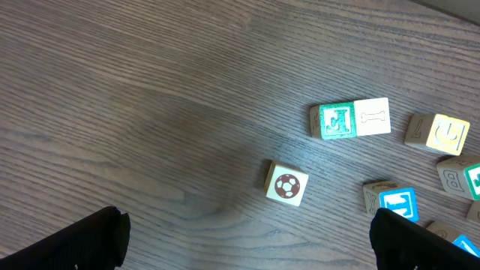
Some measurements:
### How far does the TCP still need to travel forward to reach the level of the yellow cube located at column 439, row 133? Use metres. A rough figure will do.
0.12 m.

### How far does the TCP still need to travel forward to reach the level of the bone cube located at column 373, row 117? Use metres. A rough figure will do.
0.12 m.

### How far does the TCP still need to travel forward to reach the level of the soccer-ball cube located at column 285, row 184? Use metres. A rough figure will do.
0.10 m.

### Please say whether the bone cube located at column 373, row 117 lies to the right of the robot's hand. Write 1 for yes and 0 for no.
1

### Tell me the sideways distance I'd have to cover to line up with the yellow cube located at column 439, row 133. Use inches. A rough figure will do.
7 in right.

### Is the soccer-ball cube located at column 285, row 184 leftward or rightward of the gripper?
Right.

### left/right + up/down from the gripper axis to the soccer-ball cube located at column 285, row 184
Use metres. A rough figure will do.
0.04 m right, 0.06 m down.

